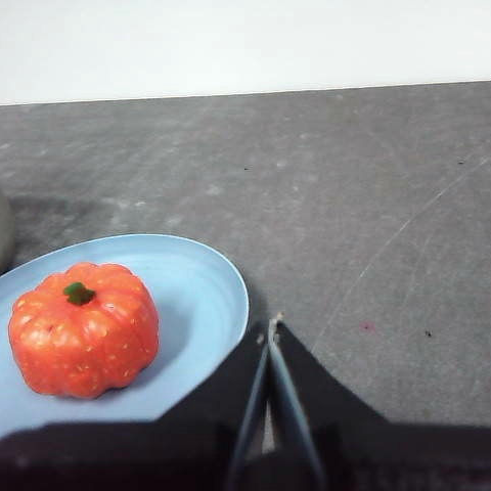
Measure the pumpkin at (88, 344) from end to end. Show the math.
Actual size ≈ 7.3 cm
Edge pixels: (61, 272), (106, 390)
Size in the image = √((106 − 61)² + (390 − 272)²) = 126 px
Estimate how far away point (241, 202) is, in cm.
44.9
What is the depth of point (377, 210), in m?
0.410
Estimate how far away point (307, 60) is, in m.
0.719
